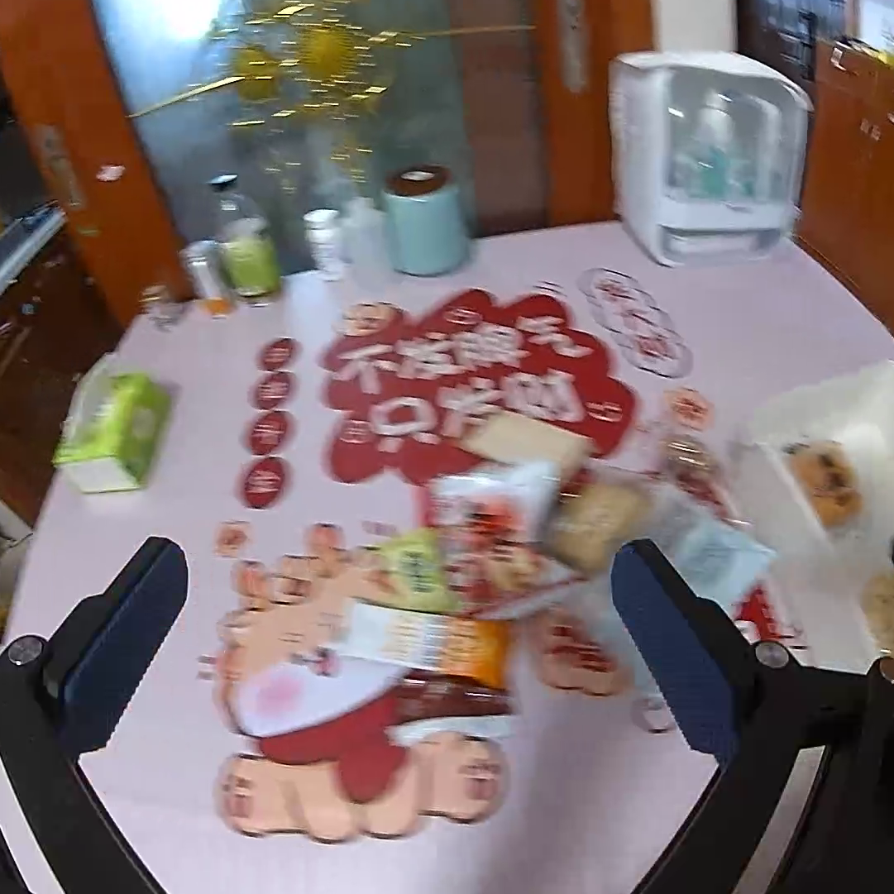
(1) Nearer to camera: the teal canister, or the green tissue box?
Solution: Looks like the green tissue box.
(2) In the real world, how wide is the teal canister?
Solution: The teal canister: about 103 mm.
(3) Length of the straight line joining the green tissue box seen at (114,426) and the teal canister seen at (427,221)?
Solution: I get 460 mm.
